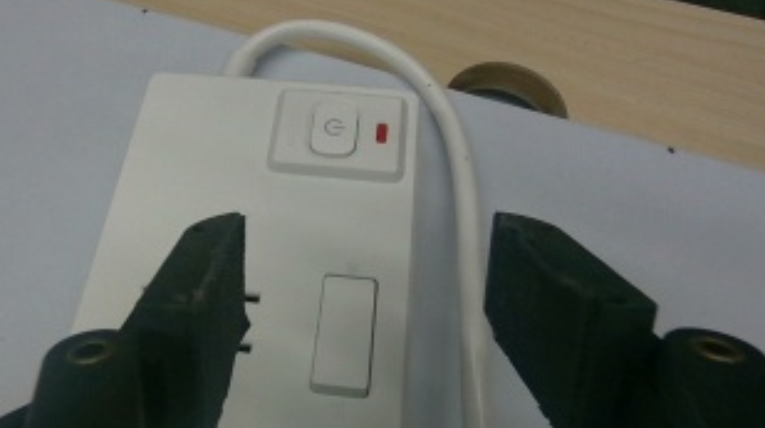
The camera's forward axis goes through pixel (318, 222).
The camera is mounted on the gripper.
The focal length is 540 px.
Compute the position of the switch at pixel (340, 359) relative to the camera in centimetres. Axis convention: x right, y down, z forward.
Answer: 0.5, 3.3, 13.0
Give the position of the square power button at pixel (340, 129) in the camera frame (x right, y down, z forward), in centimetres.
Answer: 0.6, -2.6, 15.5
